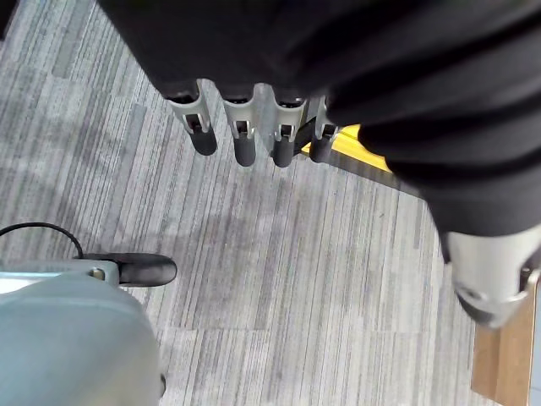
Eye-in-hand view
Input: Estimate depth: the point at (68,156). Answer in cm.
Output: 55.8 centimeters
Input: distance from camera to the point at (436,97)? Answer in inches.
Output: 2.4 inches
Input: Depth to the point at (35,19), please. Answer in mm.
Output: 551 millimeters
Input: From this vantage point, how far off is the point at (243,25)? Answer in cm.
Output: 6.0 centimeters
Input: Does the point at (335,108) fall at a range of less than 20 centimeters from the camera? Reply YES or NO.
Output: YES
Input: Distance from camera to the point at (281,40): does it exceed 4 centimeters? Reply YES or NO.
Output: YES
